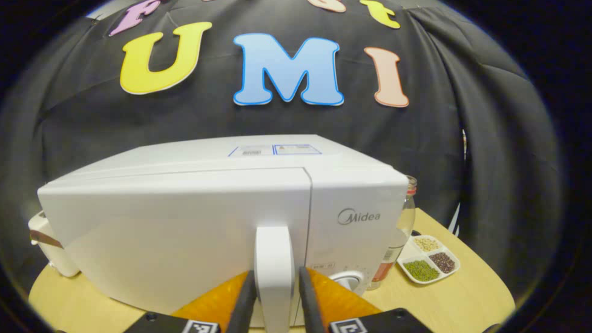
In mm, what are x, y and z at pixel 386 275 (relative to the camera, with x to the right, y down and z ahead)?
(163, 203, 254)

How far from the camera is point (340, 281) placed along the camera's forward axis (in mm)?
135

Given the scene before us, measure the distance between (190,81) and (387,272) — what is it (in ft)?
2.448

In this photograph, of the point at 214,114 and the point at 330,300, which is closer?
the point at 330,300

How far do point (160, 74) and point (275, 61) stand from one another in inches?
15.01

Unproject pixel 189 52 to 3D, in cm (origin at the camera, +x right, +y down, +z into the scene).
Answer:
(-32.7, -44.5, 45.6)

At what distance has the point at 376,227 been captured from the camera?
0.420 feet

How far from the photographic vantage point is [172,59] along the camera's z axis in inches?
17.58

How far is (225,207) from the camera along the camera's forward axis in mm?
107

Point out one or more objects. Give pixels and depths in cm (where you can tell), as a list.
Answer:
- table (468, 306)
- bottle (402, 227): 21.7 cm
- microwave (178, 227): 10.5 cm

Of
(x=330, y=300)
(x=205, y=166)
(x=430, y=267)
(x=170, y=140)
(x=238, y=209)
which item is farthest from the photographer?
(x=170, y=140)

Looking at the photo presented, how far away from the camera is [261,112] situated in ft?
1.934

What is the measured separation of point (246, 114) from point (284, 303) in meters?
0.582

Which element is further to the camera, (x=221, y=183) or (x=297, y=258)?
(x=297, y=258)

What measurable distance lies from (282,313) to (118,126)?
734 mm

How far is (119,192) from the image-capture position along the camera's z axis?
0.299 feet

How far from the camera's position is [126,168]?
133 mm

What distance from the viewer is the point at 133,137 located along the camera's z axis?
1.536 ft
